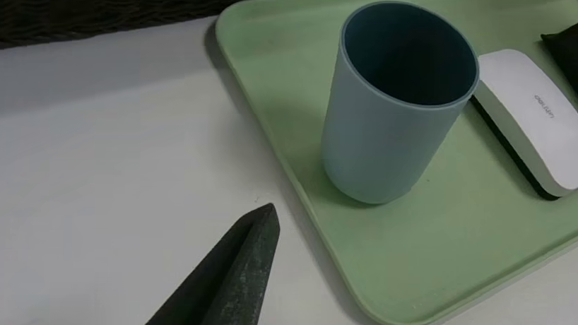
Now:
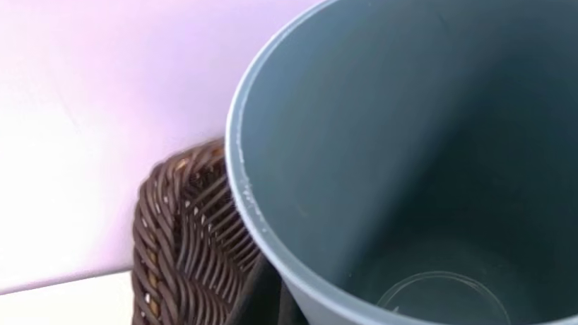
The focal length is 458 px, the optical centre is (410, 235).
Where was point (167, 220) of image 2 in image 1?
out of view
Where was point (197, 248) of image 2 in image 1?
out of view
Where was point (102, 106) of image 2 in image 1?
out of view
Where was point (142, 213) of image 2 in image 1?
out of view
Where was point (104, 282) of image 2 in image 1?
out of view
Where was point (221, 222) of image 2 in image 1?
out of view
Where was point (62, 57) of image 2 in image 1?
out of view
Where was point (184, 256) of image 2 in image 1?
out of view
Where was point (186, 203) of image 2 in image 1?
out of view
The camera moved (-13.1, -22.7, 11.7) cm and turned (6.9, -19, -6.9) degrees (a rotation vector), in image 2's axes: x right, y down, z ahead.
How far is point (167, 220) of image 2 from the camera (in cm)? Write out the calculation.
In image 1: out of view, so can't triangulate
Estimated depth ≈ 18.5 cm
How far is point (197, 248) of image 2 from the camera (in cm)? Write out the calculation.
In image 1: out of view, so can't triangulate
Estimated depth ≈ 20.3 cm
